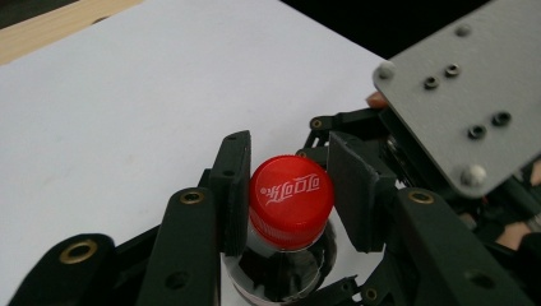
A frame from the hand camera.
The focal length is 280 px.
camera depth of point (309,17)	51.9 centimeters
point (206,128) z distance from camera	33.6 centimeters
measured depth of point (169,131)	32.5 centimeters
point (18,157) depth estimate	28.2 centimeters
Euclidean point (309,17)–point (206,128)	32.7 centimeters
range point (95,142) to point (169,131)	7.9 centimeters
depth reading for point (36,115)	30.9 centimeters
